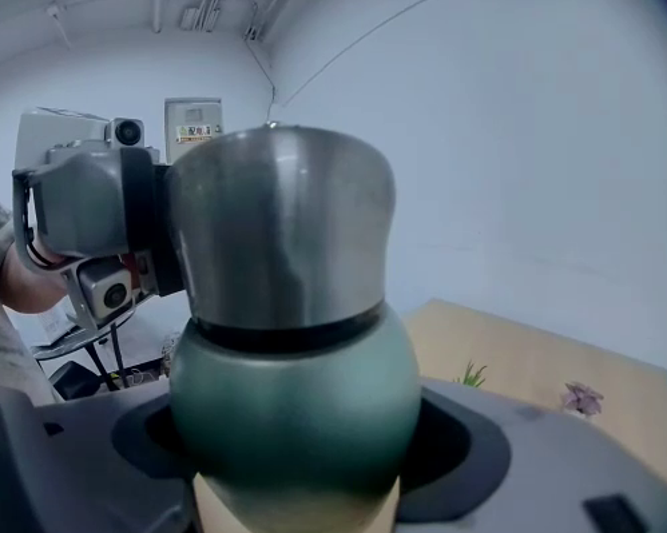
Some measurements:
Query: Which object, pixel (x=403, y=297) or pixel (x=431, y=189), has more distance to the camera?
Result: pixel (x=403, y=297)
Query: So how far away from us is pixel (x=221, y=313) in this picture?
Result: approx. 58 mm
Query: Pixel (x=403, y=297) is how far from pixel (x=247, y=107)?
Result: approx. 1952 mm
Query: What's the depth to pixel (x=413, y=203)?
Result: approx. 914 mm
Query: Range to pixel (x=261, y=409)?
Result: approx. 46 mm
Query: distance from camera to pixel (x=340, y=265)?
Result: approx. 62 mm
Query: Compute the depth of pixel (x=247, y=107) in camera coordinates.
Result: approx. 1445 mm
